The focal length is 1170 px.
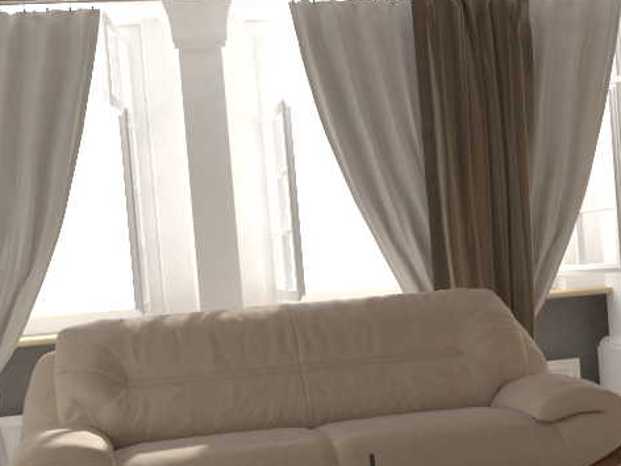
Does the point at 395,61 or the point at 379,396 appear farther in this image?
the point at 395,61

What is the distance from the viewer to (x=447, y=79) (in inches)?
206

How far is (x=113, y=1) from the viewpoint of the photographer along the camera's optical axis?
506 centimetres

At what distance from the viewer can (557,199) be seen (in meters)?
5.37

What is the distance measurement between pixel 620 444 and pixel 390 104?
6.46ft

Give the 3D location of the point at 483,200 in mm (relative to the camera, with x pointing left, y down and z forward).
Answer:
(-784, -145, 5280)

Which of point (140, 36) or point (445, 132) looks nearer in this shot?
point (445, 132)

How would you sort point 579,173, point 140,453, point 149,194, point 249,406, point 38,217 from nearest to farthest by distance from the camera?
point 140,453 < point 249,406 < point 38,217 < point 579,173 < point 149,194

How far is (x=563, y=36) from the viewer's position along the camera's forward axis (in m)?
5.44

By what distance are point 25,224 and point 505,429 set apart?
2.24 metres

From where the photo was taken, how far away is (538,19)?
17.7ft

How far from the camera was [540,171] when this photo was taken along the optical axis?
5.40 meters

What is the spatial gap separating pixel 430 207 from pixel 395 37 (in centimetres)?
78

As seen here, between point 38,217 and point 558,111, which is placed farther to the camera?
point 558,111

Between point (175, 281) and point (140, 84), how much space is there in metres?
1.00

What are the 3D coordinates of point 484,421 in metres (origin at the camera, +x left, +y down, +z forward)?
(-0.59, 0.64, 3.93)

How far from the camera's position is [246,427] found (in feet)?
13.9

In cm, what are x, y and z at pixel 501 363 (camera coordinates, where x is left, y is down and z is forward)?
(-73, 50, 443)

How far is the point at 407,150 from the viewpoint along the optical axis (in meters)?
5.25

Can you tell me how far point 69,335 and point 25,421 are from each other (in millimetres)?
357

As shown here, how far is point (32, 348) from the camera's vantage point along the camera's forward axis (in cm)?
565

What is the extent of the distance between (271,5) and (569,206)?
172 cm

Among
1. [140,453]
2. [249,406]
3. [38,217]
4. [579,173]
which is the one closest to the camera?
[140,453]
